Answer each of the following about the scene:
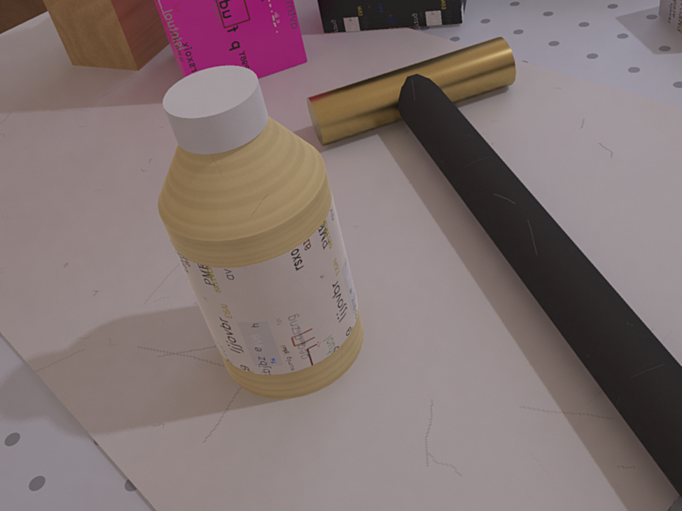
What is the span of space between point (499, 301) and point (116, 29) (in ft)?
1.090

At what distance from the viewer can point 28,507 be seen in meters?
0.278

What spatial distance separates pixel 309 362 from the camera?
0.917 feet

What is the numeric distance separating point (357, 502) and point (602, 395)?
0.305 ft

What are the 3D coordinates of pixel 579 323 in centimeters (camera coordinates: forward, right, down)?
(26.5, 8.3, 2.4)

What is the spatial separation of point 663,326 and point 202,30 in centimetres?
30.6

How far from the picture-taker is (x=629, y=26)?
1.480 feet

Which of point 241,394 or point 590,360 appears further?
point 241,394

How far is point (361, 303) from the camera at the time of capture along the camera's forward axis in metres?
0.321

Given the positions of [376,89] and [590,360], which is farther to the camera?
[376,89]

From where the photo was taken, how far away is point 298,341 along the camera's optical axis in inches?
10.68

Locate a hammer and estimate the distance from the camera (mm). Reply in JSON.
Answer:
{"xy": [521, 231], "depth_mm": 301}

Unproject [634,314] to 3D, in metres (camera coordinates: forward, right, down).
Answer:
(0.264, 0.101, 0.020)

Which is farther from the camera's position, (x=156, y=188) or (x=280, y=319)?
(x=156, y=188)

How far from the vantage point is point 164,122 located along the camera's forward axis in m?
0.463

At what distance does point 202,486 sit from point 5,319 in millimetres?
146

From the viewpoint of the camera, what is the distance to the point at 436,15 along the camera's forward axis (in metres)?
0.486

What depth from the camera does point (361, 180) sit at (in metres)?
0.384
